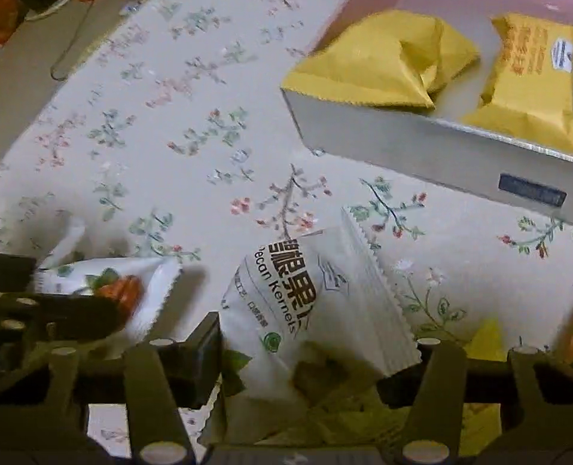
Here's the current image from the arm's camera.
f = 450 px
Of pixel (87, 0) and pixel (513, 235), the lower depth value goes to pixel (513, 235).
Measured in 3D, the distance from pixel (27, 299) to pixel (460, 193) is 19.2 centimetres.
From the lens, pixel (332, 287) is about 11.7 centimetres away.
Looking through the camera, pixel (27, 299) is about 13.4 centimetres away.
